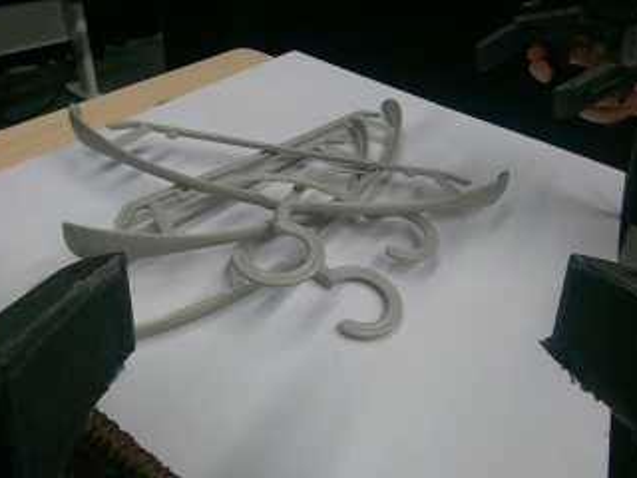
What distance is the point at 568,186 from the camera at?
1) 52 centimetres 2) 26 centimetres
1

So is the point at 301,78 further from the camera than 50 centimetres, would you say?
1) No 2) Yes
2

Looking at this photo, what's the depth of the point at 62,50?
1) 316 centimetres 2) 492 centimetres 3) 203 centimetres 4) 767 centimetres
3

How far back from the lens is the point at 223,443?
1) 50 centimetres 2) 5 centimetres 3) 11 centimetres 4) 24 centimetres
4

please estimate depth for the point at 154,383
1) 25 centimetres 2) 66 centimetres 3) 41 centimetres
1

